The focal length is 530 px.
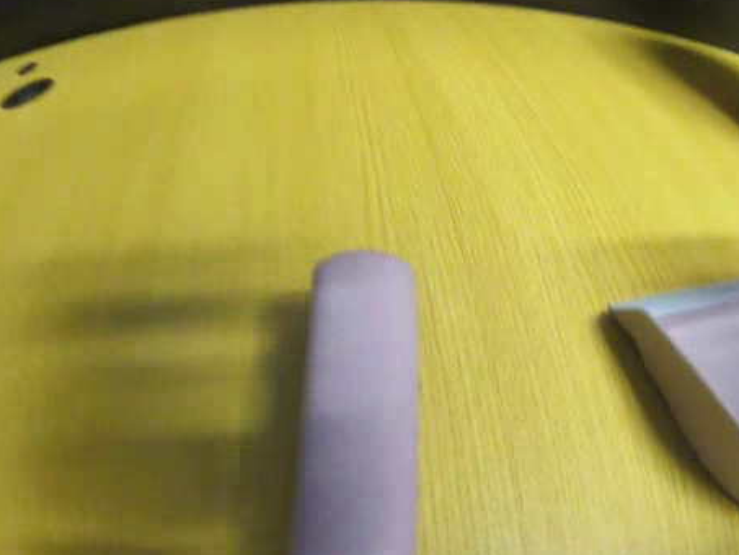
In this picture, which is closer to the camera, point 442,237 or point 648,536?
point 648,536

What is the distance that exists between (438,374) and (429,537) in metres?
0.074

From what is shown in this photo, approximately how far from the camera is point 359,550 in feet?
0.377

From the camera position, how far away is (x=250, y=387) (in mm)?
202

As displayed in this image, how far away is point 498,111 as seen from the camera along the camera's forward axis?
0.331 metres

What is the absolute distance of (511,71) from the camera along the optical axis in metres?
0.373

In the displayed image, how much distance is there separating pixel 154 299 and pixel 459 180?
0.175 meters

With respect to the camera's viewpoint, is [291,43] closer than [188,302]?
No

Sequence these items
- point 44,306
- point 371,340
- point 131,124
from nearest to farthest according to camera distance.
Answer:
1. point 371,340
2. point 44,306
3. point 131,124

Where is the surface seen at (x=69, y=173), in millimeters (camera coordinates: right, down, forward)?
(-191, -85, 296)

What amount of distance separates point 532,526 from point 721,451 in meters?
0.093

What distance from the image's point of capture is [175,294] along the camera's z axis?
232 millimetres

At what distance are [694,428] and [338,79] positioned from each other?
0.329m

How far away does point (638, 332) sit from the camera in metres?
0.217

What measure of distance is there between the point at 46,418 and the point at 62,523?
5.5cm

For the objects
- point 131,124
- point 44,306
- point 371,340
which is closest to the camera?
point 371,340

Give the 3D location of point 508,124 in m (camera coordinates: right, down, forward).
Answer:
(0.091, -0.115, 0.321)

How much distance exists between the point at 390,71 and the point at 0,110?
1.135ft

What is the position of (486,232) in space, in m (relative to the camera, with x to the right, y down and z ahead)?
(0.059, -0.027, 0.259)

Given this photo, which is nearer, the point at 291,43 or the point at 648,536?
the point at 648,536

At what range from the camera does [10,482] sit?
6.63 inches

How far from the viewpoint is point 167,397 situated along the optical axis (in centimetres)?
19.8

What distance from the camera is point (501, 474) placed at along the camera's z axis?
18.1 cm
